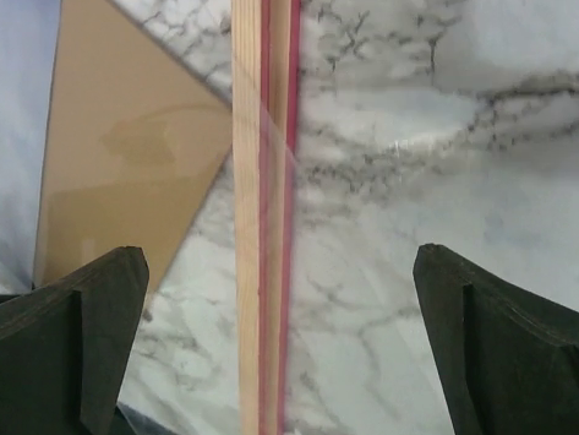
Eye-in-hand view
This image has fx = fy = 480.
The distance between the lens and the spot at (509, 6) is 6 in.
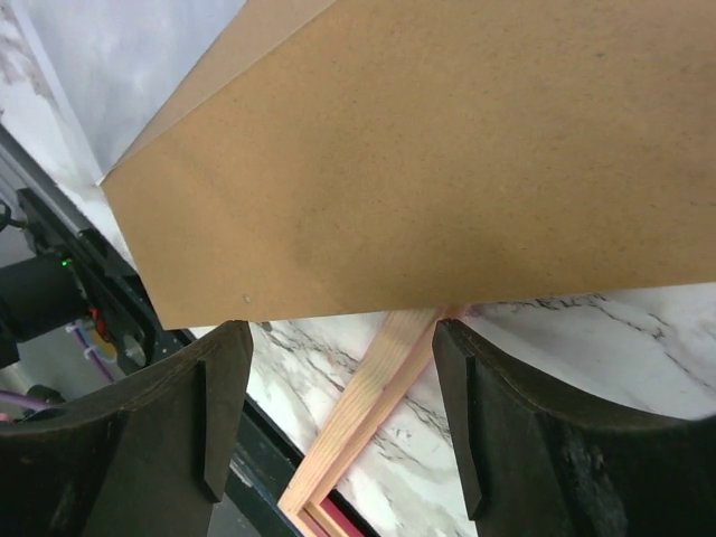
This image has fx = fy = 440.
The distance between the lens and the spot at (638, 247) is 4 in.
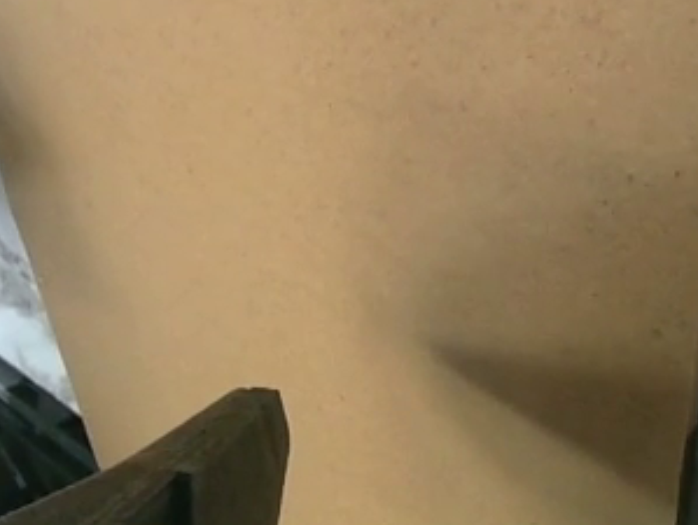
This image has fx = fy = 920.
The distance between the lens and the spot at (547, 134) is 5 in.
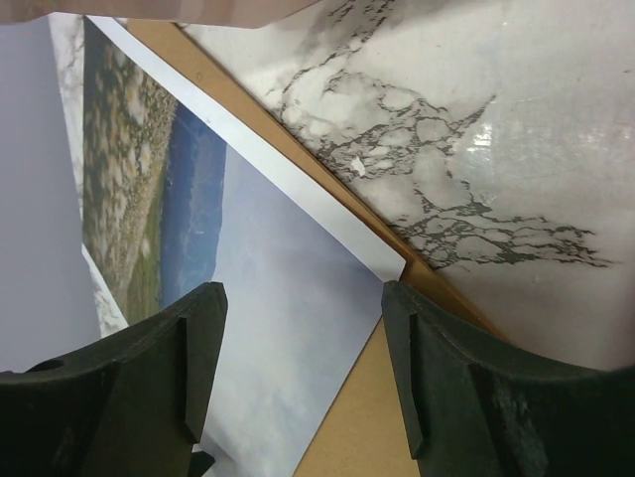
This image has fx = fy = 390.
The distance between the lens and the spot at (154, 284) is 14 in.
